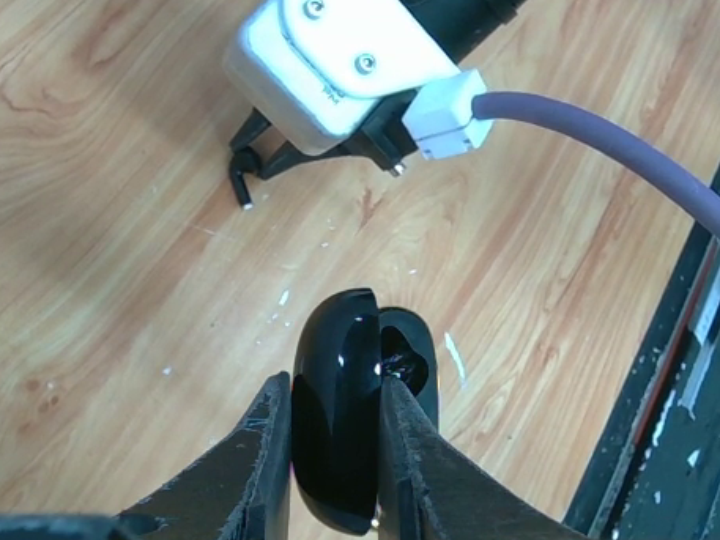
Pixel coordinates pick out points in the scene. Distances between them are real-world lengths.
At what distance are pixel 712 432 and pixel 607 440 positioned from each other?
0.093 metres

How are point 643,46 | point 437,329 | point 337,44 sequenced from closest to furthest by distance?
point 337,44 < point 437,329 < point 643,46

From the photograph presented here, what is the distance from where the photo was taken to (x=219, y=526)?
2.79 inches

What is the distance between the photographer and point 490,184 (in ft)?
1.404

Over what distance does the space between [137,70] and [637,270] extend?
0.339 metres

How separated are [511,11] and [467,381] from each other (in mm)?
203

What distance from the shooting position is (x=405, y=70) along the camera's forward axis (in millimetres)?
195

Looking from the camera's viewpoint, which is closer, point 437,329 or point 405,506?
point 405,506

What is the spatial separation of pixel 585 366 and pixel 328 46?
0.309 metres

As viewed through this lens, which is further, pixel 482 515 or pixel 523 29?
pixel 523 29

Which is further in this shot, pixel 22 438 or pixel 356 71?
pixel 22 438

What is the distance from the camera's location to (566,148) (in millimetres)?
463

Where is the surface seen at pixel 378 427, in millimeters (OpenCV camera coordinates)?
(4, 30, 130)

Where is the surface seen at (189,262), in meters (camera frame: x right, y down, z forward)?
(-0.084, -0.004, 0.335)

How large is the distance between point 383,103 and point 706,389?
0.383 m

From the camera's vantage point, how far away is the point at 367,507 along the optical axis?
0.439 ft

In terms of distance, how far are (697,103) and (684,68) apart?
29 mm

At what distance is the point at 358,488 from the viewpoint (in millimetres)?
132

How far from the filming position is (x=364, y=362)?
0.139 metres

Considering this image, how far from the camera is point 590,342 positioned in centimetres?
43.5

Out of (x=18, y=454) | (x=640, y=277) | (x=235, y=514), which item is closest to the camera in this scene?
(x=235, y=514)

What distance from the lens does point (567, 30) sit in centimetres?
49.0

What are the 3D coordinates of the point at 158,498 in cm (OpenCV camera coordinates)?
(-2.5, 2.8, 8.2)
